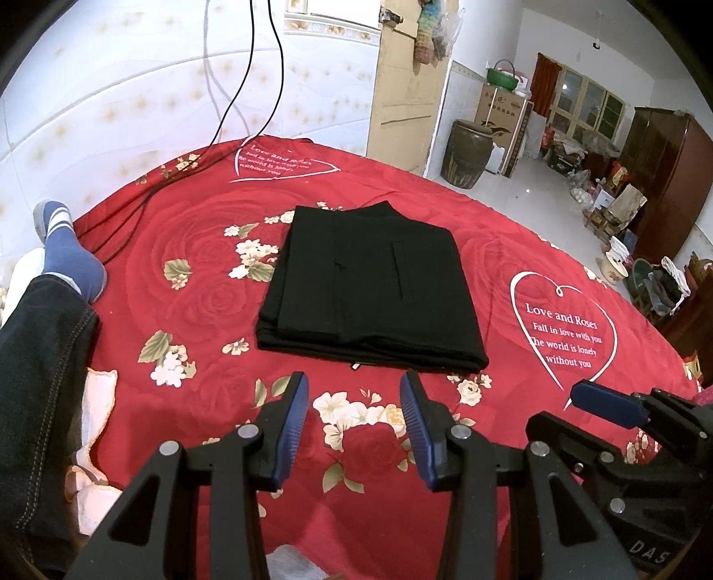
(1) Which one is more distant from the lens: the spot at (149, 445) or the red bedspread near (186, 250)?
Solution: the red bedspread near (186, 250)
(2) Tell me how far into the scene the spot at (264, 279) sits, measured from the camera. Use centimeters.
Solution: approx. 28.4 cm
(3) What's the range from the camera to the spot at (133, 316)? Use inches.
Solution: approx. 9.3 in
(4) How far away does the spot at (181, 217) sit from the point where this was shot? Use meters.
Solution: approx. 0.336 m
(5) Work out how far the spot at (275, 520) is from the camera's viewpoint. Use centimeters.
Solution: approx. 14.9 cm
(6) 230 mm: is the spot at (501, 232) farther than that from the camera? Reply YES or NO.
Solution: YES
